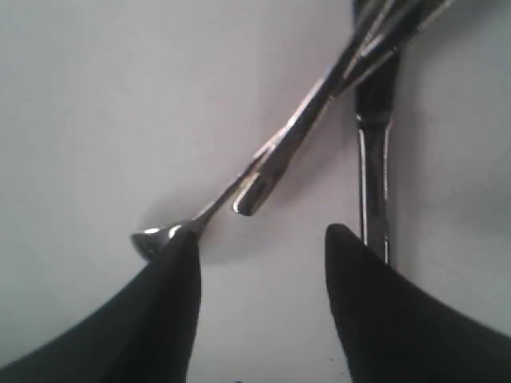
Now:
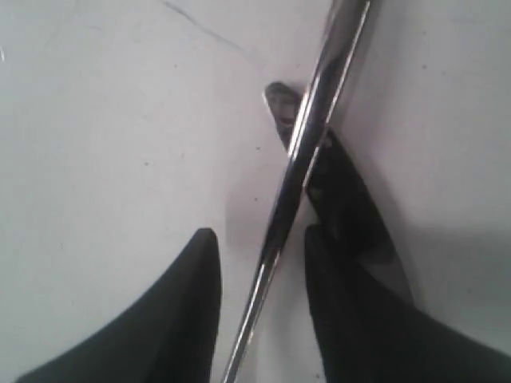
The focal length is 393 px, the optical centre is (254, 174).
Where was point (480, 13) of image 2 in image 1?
out of view
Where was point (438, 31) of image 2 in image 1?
out of view
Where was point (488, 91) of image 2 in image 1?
out of view
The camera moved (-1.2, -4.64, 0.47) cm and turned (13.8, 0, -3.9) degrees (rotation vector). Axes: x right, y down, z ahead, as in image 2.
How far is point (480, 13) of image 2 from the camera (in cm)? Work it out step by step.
Match in image 1: out of view, so can't triangulate
Estimated depth: about 11.1 cm
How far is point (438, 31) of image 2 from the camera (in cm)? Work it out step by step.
Match in image 1: out of view, so can't triangulate
Estimated depth: about 11.3 cm
